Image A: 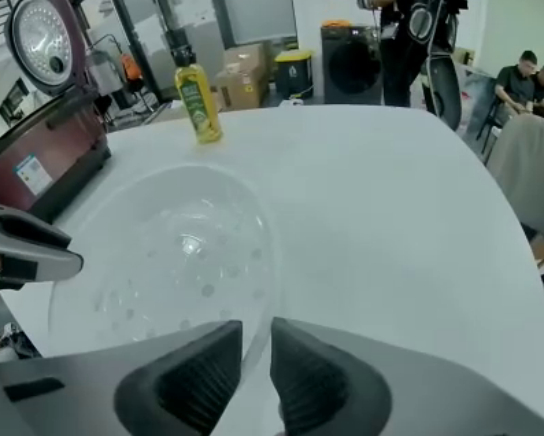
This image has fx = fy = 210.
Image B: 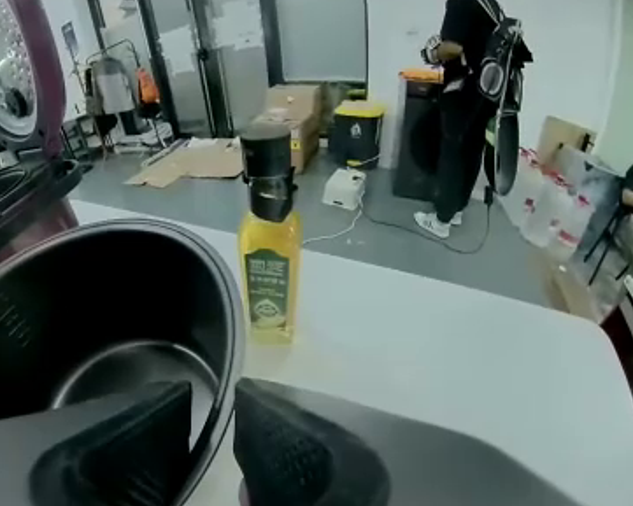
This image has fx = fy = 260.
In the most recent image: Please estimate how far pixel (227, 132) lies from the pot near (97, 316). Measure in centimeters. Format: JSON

{"answer_cm": 340.8}

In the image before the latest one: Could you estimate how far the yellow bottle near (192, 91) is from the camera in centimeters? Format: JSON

{"answer_cm": 29.9}

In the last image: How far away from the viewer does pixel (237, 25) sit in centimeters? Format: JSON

{"answer_cm": 220.8}

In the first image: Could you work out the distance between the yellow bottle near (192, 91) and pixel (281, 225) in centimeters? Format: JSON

{"answer_cm": 27.2}

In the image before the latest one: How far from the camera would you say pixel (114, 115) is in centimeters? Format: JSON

{"answer_cm": 305.1}

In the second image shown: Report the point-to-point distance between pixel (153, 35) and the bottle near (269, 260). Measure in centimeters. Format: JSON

{"answer_cm": 383.4}

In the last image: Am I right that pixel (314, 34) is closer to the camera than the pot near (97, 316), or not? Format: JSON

{"answer": false}

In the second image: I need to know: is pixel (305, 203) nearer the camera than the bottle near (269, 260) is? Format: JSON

{"answer": false}

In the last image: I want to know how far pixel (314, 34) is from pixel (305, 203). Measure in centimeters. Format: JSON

{"answer_cm": 182.4}

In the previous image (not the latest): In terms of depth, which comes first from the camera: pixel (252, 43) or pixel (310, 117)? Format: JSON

{"answer": "pixel (310, 117)"}

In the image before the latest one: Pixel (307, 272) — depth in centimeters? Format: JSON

{"answer_cm": 18.8}

